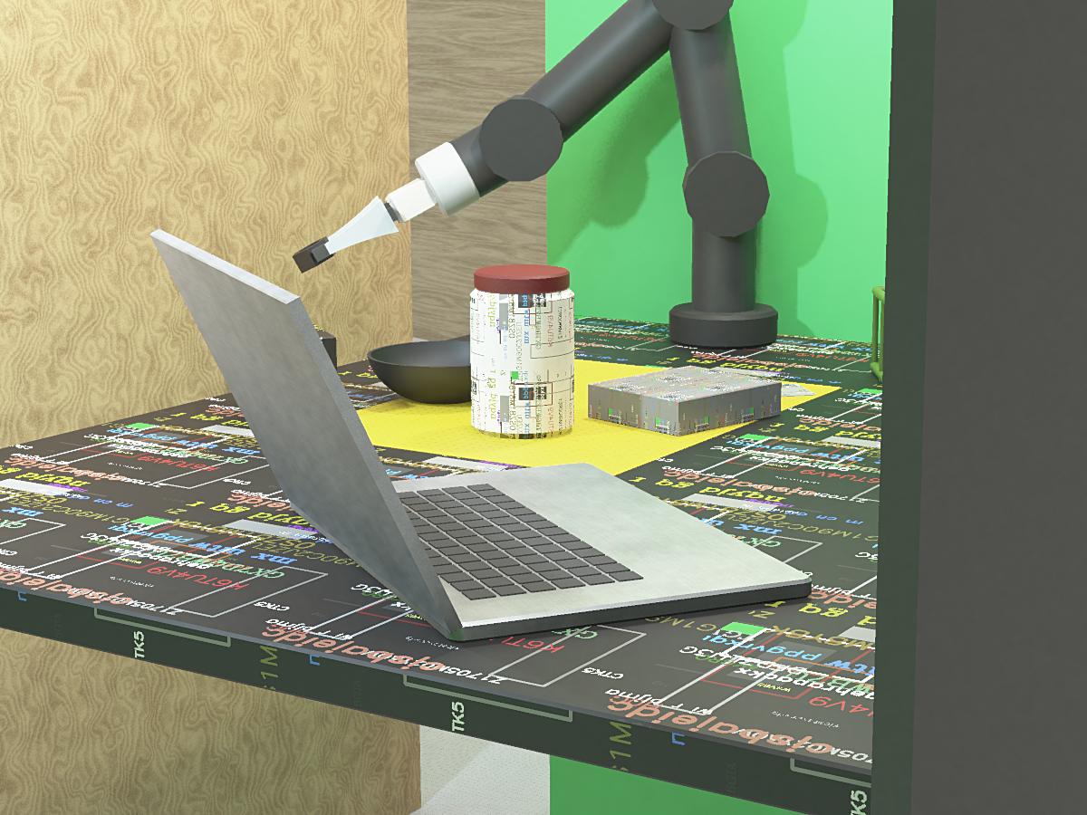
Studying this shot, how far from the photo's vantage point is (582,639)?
116.0cm

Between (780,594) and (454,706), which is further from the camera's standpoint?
(780,594)

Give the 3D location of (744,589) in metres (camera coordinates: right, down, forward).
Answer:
(0.119, 0.108, 1.218)

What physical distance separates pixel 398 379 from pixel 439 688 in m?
0.725

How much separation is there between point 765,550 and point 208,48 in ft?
3.381

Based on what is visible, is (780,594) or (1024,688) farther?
(780,594)

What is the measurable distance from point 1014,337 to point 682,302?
49.52 inches

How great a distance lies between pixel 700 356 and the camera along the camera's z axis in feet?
6.753

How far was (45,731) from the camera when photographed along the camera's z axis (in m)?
2.028

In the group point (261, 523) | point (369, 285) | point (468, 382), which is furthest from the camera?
point (369, 285)

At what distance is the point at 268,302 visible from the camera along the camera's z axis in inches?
44.15

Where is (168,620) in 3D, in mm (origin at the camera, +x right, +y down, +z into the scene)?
(-219, 125, 1202)

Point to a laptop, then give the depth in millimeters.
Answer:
(466, 523), 1364 millimeters

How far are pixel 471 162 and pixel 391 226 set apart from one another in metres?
0.106

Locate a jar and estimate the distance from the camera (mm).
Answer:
(522, 351), 1659 mm

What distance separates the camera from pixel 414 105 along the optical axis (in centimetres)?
597.1

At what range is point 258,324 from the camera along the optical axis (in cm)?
118.8

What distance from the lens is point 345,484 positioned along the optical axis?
1.207m

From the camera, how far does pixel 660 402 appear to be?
169.4 cm
